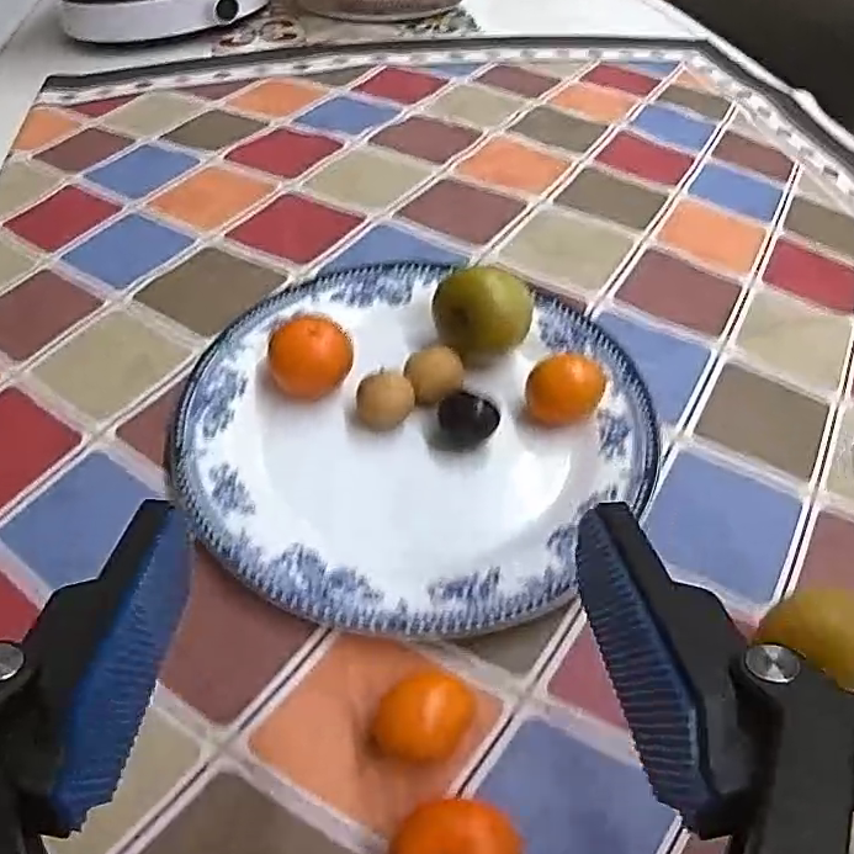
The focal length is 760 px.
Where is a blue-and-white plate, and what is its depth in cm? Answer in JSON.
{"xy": [354, 528], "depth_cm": 30.3}
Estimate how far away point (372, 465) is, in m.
0.330
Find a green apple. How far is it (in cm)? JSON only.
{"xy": [484, 311], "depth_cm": 35.3}
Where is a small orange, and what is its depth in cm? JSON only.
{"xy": [456, 850], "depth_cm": 17.8}
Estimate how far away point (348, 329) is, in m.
0.393
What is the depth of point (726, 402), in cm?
35.9
